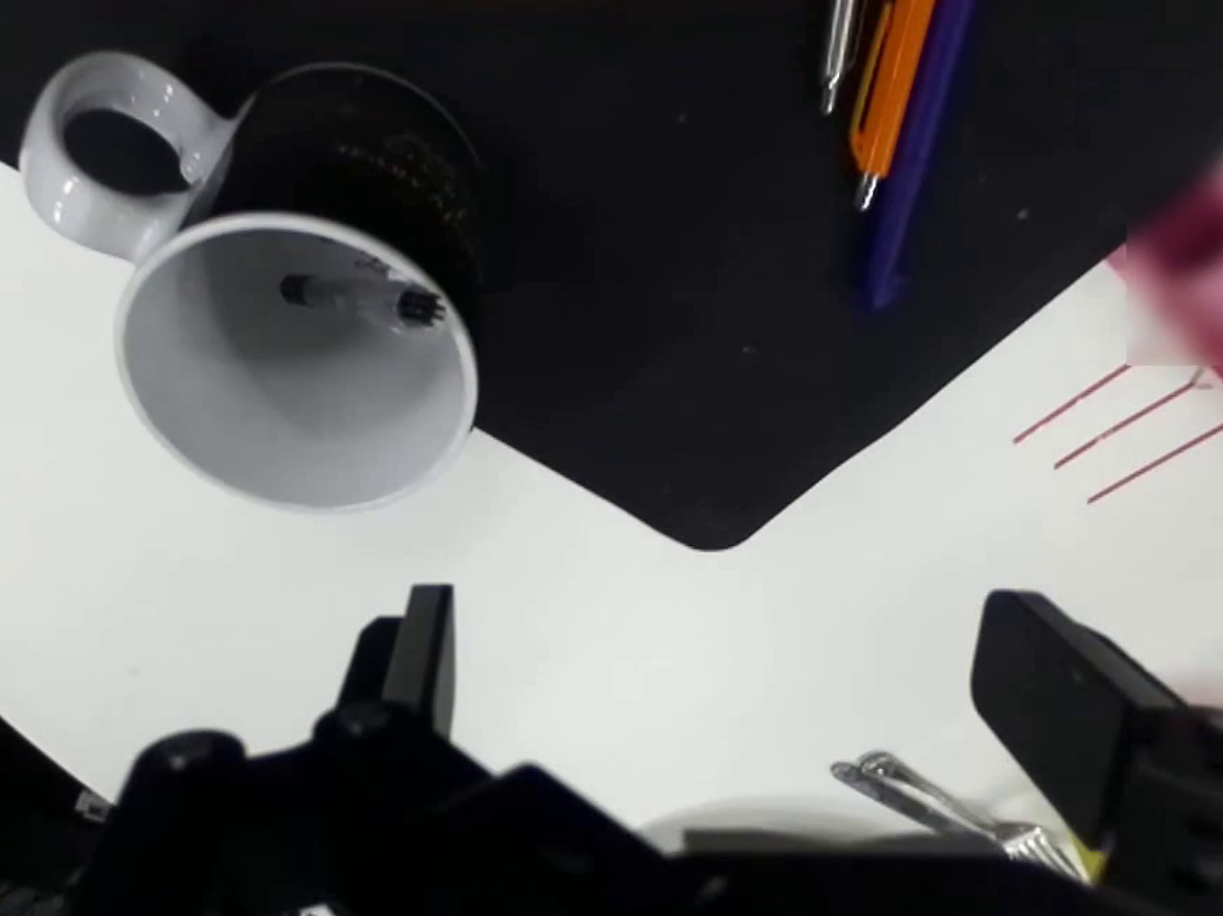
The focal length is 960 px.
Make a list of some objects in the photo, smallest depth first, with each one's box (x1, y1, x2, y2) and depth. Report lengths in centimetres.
- orange pen: [849, 0, 936, 210]; 27.2 cm
- blue pen: [862, 0, 975, 310]; 30.0 cm
- black and white mug: [20, 52, 482, 511]; 30.9 cm
- metal fork: [832, 751, 1089, 882]; 57.2 cm

